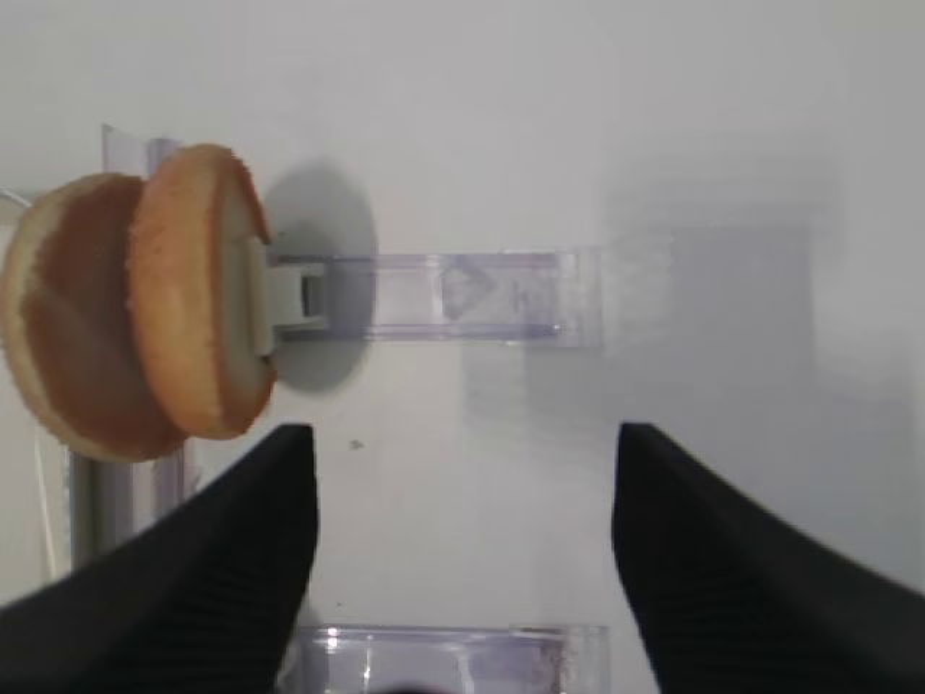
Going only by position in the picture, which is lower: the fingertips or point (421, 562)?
point (421, 562)
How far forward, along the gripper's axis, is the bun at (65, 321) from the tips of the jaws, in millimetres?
79
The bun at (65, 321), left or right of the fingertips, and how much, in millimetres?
109 to the left
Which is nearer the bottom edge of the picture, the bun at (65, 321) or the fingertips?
the fingertips
